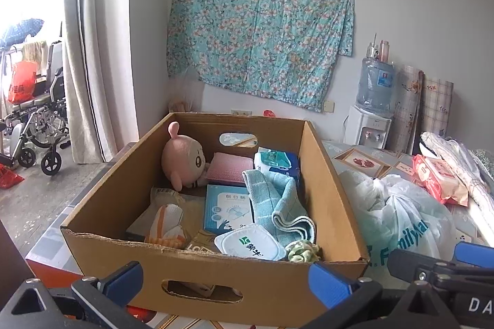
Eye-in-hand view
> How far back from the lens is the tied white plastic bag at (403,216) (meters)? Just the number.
0.289
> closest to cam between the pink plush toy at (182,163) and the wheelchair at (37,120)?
pink plush toy
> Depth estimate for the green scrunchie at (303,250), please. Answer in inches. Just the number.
10.0
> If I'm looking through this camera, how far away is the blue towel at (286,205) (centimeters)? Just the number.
35.3
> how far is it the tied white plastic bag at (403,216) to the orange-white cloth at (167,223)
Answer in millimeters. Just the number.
311
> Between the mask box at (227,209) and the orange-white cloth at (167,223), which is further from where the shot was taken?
mask box
